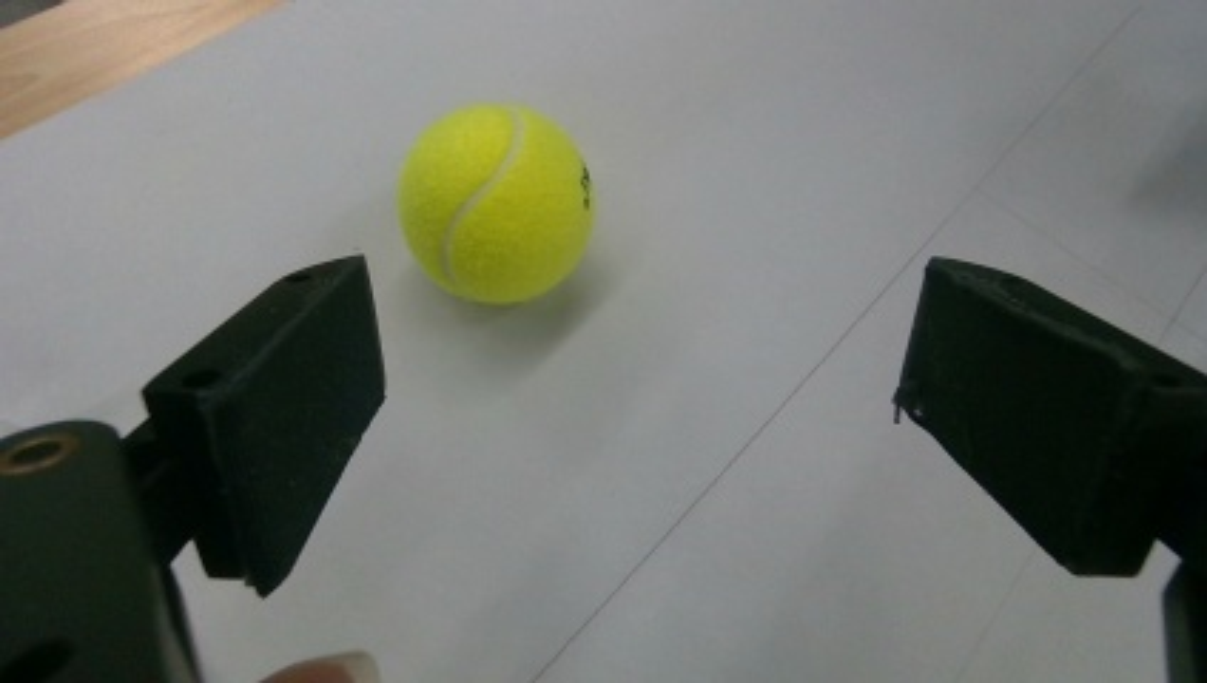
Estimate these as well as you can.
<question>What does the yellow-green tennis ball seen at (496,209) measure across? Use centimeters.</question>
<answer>approximately 6 centimeters</answer>
